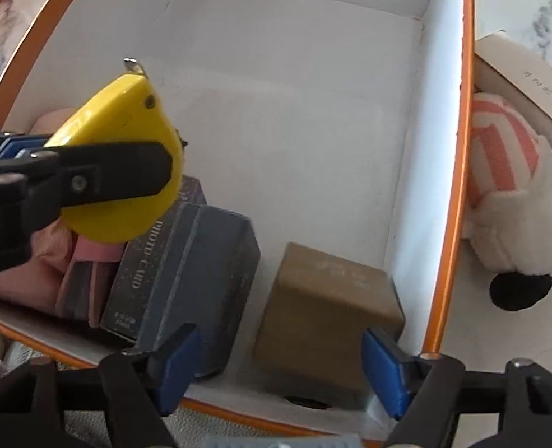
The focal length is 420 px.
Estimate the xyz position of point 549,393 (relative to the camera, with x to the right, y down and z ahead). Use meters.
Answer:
(0.057, 0.035, 0.069)

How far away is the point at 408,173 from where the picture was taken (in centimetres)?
26.1

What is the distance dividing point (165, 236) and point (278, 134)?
0.122 m

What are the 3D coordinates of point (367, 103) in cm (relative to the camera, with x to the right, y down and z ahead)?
(6.4, -8.5, 28.5)

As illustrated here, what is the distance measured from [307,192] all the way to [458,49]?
0.131 metres

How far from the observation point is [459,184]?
0.147 m

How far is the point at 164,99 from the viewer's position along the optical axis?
0.292 metres

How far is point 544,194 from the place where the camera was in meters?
0.187

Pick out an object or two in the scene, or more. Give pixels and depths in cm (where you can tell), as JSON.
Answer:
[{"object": "dark card box", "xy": [184, 273], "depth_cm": 18.2}, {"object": "brown box", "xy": [326, 307]}]

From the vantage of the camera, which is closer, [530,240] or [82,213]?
[82,213]

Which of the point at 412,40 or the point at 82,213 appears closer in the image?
the point at 82,213

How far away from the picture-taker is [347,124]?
0.923 ft

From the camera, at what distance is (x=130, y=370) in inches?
3.43

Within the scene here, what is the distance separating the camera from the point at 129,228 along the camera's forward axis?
0.151m

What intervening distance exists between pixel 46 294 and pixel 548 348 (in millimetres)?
312

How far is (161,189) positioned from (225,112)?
0.511ft

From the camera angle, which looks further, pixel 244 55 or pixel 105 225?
pixel 244 55

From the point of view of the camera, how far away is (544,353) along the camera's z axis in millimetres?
238
